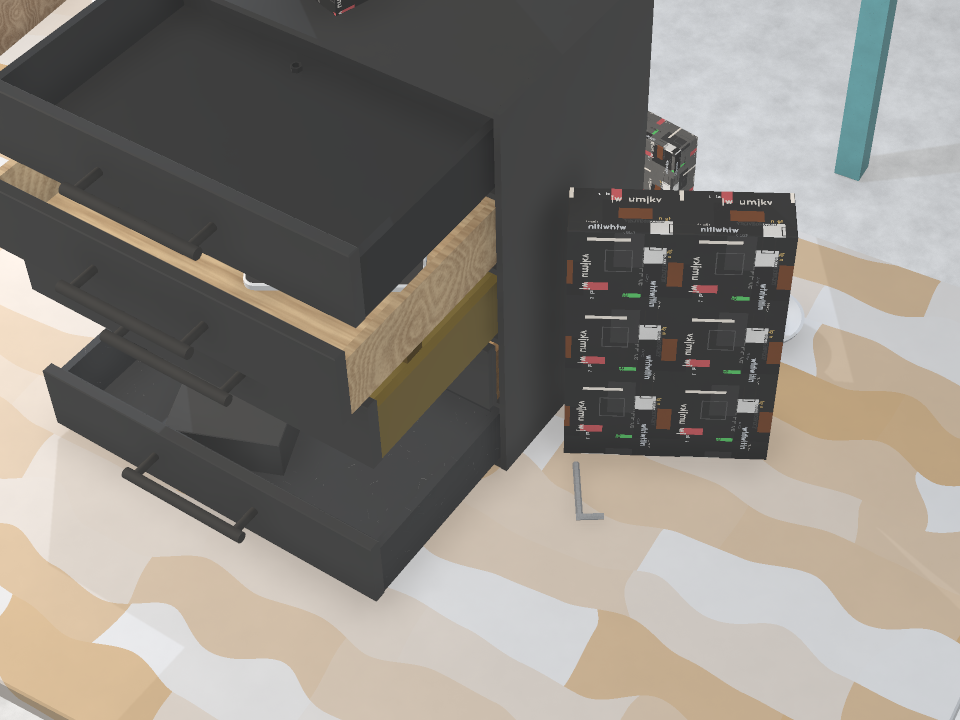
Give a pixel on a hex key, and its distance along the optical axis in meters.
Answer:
[579,497], 1.676 meters

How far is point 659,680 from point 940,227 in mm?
1914

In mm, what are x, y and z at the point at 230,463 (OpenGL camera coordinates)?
(-220, -91, -1614)

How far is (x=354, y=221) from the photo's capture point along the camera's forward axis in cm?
143.7

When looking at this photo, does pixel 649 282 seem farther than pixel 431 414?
No

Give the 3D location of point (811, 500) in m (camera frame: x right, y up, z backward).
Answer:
(0.303, -0.128, -1.675)

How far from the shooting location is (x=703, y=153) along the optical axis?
341.8 cm

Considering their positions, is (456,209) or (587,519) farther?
(587,519)

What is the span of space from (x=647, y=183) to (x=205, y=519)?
1.812 ft

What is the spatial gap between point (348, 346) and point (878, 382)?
0.62 metres

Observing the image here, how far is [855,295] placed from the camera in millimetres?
1852

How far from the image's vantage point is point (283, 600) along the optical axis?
1.61 metres

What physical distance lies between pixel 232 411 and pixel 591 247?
1.282ft

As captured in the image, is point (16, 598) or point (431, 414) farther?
point (431, 414)

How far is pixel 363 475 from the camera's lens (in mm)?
1695

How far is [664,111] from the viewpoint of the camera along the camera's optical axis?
3503 millimetres

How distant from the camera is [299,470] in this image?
5.579 feet

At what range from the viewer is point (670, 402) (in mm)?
1657
